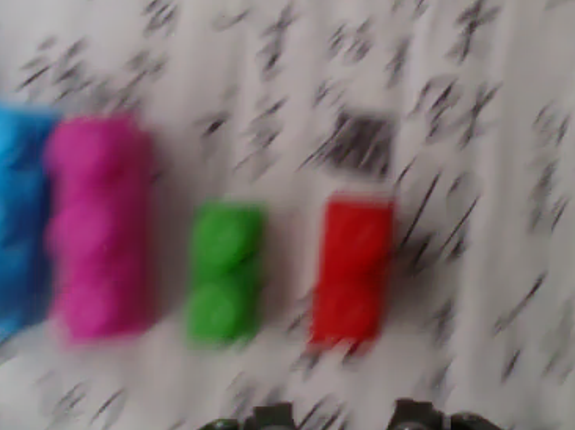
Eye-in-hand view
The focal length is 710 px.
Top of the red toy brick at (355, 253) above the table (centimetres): 5.5
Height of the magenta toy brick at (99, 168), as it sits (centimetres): 5.7
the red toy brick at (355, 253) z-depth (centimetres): 29.9
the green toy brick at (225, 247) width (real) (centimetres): 3.1
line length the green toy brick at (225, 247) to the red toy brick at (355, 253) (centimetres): 5.8
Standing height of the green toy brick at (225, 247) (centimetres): 3.8
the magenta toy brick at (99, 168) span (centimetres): 9.0
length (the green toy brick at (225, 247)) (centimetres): 6.1
